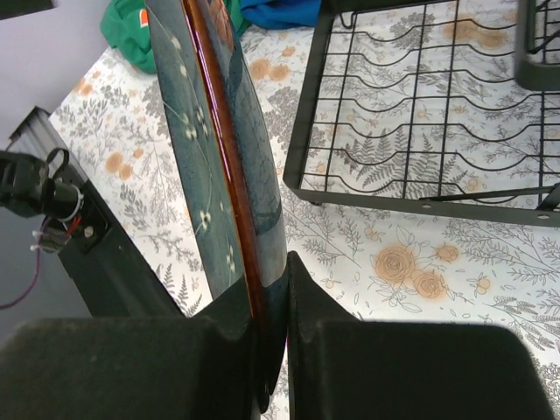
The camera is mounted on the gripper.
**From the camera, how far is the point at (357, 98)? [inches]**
Around 17.9in.

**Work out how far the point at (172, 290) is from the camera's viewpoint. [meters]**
The point at (172, 290) sits about 0.484m away.

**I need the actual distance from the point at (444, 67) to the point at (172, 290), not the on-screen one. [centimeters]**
Approximately 45.7cm.

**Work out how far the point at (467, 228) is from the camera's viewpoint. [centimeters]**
I'd say 36.6cm.

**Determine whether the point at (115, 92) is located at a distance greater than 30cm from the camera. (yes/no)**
Yes.

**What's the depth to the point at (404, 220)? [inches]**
About 15.4in.

